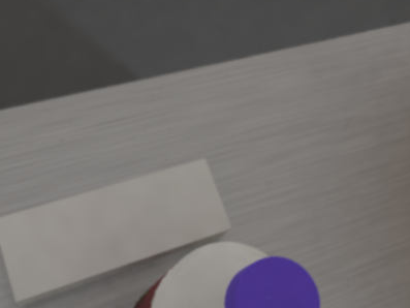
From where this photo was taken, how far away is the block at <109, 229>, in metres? 0.349 m
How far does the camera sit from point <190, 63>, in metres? 1.461 m
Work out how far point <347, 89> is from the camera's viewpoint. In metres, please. 0.458 m
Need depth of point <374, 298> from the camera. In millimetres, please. 402 mm
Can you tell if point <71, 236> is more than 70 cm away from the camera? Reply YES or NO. NO
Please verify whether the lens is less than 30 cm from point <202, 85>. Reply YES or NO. NO
